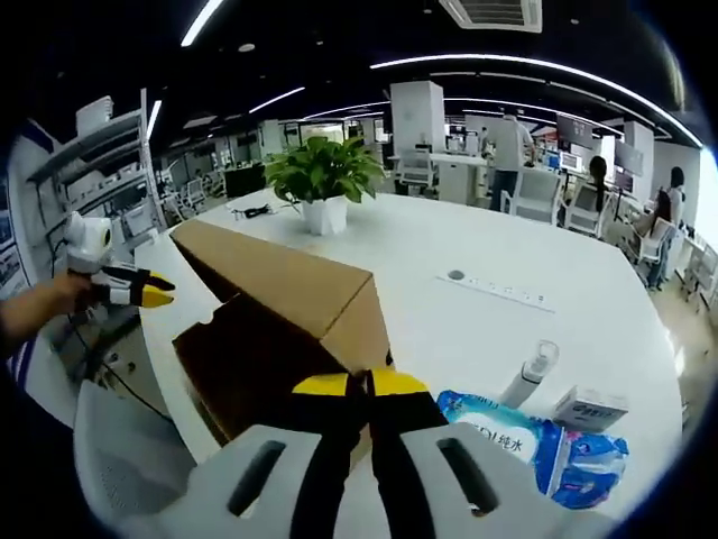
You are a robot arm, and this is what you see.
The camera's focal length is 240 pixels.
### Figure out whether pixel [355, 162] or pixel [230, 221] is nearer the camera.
pixel [355, 162]

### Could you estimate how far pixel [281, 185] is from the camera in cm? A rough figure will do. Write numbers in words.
seventy-two centimetres

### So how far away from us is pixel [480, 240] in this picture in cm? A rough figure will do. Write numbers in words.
sixty-six centimetres

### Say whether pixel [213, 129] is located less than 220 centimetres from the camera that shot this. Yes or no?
no

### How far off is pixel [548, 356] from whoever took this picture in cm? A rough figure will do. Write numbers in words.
seventeen centimetres

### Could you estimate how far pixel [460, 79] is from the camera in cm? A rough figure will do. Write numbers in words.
three hundred ninety-two centimetres

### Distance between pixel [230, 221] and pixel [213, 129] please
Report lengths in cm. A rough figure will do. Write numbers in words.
six hundred forty-one centimetres

